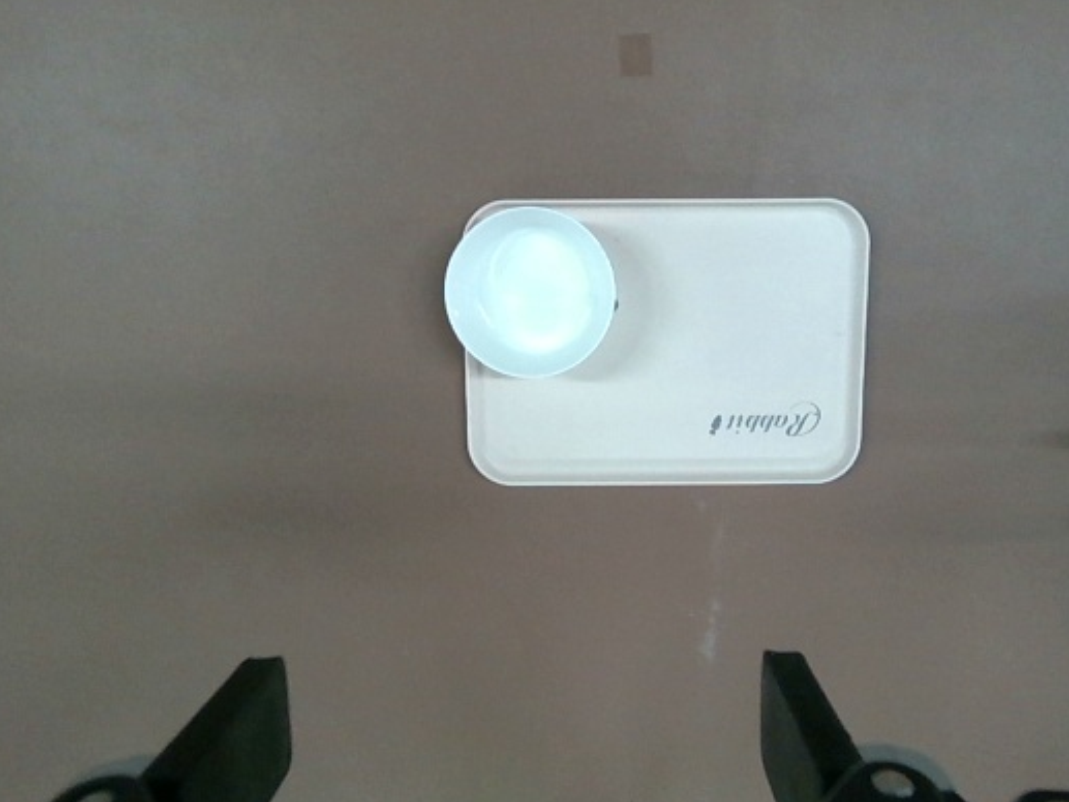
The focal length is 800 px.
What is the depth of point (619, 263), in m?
0.608
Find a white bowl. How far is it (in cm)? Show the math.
Position in the image: (528, 280)
Opposite edges: (445, 292), (615, 292)
Apparent size = 615 - 445 = 170 px
Physical size ≈ 12.0 cm
Distance from the camera = focal length * physical size / apparent size = 800 * 12.0 / 170 = 56.5 cm
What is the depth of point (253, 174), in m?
0.600
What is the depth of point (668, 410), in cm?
62.6
